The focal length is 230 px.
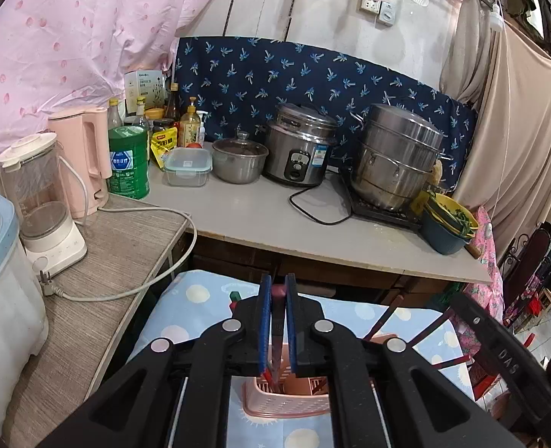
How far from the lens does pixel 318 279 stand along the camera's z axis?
0.734 m

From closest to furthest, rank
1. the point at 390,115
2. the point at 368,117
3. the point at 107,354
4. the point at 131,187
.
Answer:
the point at 107,354 → the point at 131,187 → the point at 390,115 → the point at 368,117

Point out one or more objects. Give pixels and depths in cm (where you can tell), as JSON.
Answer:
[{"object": "grey counter", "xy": [261, 211], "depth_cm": 64.4}, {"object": "loose cord", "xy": [132, 291]}, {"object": "pink kettle", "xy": [83, 158], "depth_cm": 35.7}, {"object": "rice cooker", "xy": [298, 147], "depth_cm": 71.3}, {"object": "green tin", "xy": [127, 161], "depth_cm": 48.0}, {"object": "pink perforated utensil basket", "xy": [286, 400], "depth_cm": 19.1}]

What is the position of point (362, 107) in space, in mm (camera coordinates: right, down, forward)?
(371, -492, 855)

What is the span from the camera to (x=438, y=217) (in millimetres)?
631

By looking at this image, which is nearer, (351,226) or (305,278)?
(351,226)

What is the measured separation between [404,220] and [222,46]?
99.3cm

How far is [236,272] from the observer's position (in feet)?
2.439

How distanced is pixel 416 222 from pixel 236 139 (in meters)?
0.683

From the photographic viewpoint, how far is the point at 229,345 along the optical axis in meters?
0.071

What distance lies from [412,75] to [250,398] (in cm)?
129.9

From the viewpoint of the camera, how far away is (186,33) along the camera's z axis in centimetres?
74.4

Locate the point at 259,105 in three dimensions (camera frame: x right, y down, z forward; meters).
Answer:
(-0.070, -0.509, 0.913)

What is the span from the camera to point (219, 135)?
3.428 feet

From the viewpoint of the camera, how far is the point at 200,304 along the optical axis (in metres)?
0.406

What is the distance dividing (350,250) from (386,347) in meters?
0.540

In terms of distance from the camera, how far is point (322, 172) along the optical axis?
811 millimetres

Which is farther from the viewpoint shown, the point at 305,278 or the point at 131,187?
the point at 305,278
